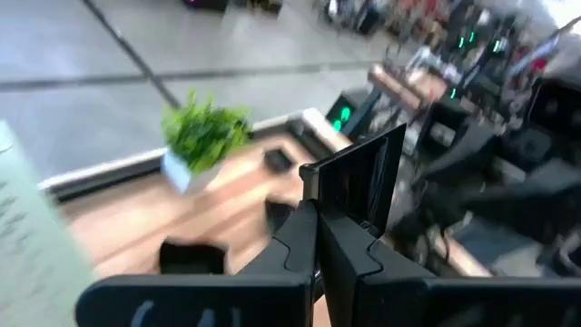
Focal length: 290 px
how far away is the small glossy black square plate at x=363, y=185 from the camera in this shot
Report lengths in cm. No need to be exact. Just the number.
14
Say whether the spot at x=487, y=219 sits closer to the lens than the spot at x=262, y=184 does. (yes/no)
Yes.
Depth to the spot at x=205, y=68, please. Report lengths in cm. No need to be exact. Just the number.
251
